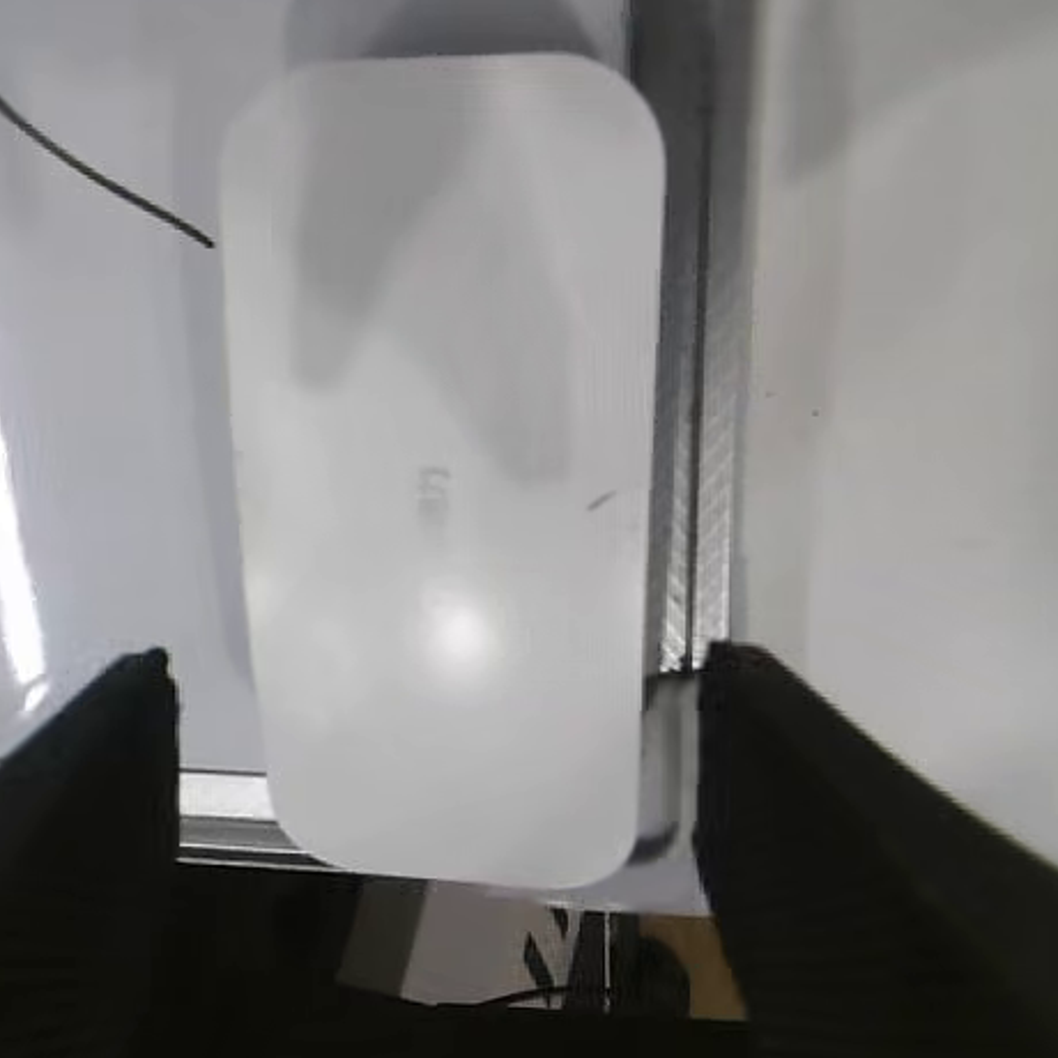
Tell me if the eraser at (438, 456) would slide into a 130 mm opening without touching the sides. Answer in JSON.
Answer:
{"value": true}
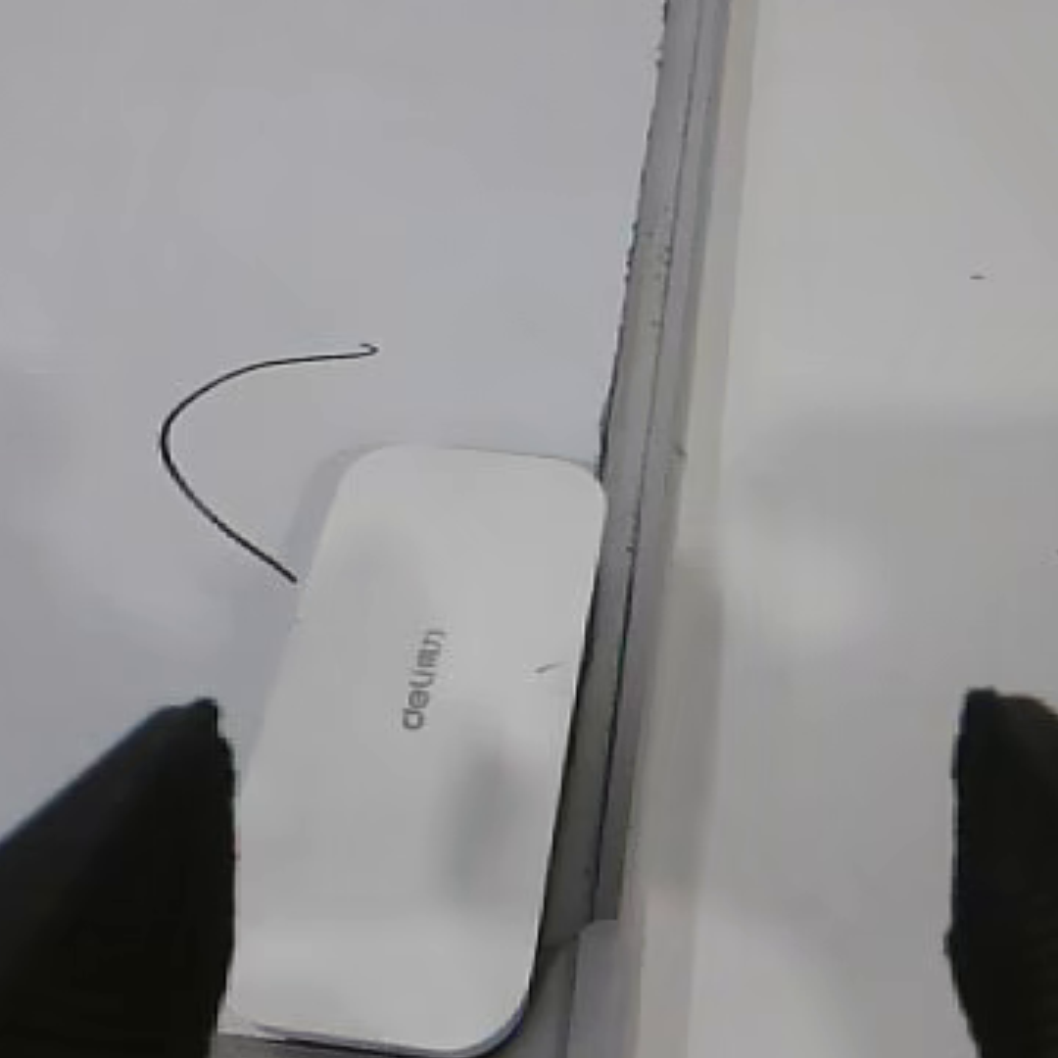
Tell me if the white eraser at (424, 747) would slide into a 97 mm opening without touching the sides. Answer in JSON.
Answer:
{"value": true}
